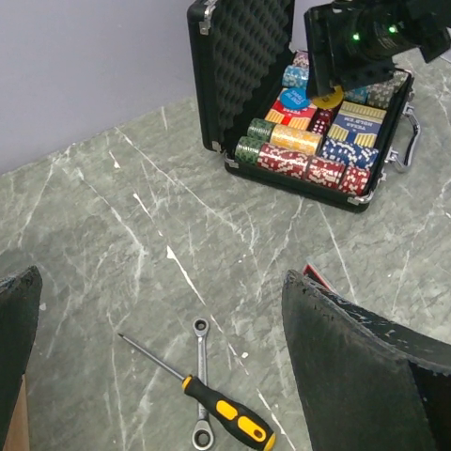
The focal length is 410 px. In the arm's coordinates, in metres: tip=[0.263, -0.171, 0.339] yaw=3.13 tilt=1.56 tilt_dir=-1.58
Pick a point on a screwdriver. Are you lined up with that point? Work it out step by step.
Screwdriver: at (243, 423)
Where the gripper would land if it went straight down: (203, 447)
Gap right in the picture ≈ 0.041 m
Gap up in the picture ≈ 0.015 m
Picture right, in the arm's axes = (cos(yaw), sin(yaw)) = (cos(3.13), sin(3.13)) = (-1.000, 0.012)
Picture up, in the arm's axes = (-sin(yaw), cos(yaw)) = (-0.012, -1.000)
Move = gap right × picture right + gap up × picture up = 0.041 × (-1.000, 0.012) + 0.015 × (-0.012, -1.000) = (-0.041, -0.015) m
Goal = tip + move = (0.263, -0.171) + (-0.041, -0.015) = (0.222, -0.186) m
Distance to move = √((-0.041)² + (-0.015)²) = 0.044 m
Lined up (within 0.02 m)? 0.044 ≥ 0.02, so no
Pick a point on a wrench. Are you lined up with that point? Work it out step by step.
Wrench: at (202, 432)
Where the gripper would land if it went straight down: (203, 447)
Gap right in the picture ≈ 0.000 m
Gap up in the picture ≈ 0.013 m
Picture right, in the arm's axes = (cos(yaw), sin(yaw)) = (cos(3.13), sin(3.13)) = (-1.000, 0.012)
Picture up, in the arm's axes = (-sin(yaw), cos(yaw)) = (-0.012, -1.000)
Move = gap right × picture right + gap up × picture up = 0.000 × (-1.000, 0.012) + 0.013 × (-0.012, -1.000) = (0.000, -0.013) m
Goal = tip + move = (0.263, -0.171) + (0.000, -0.013) = (0.263, -0.184) m
Distance to move = √(0.000² + (-0.013)²) = 0.013 m
Lined up (within 0.02 m)? 0.013 < 0.02, so yes
